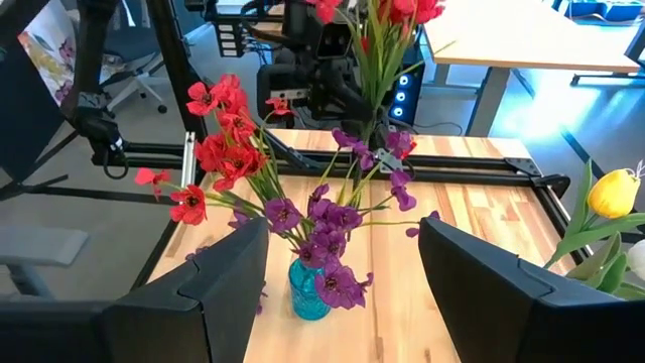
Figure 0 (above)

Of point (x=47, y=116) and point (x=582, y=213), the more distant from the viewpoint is point (x=47, y=116).
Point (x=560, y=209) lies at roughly 24.8 inches from the camera.
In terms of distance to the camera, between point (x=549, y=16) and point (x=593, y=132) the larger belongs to point (x=593, y=132).
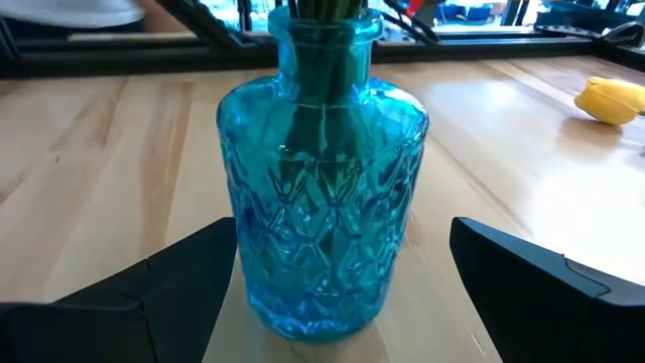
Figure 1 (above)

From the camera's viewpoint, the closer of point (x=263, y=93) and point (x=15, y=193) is point (x=263, y=93).
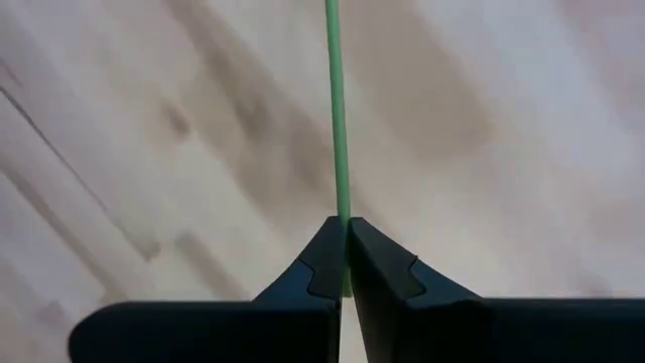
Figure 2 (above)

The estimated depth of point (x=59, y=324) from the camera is 9.7 inches.
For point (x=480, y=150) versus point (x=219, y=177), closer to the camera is point (x=480, y=150).
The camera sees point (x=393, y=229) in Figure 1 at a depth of 4.1 inches.
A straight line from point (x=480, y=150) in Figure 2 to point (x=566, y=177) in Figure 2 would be 1.8 inches long.
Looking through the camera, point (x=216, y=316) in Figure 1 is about 3.5 inches away.
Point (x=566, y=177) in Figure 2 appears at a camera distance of 6.4 inches.
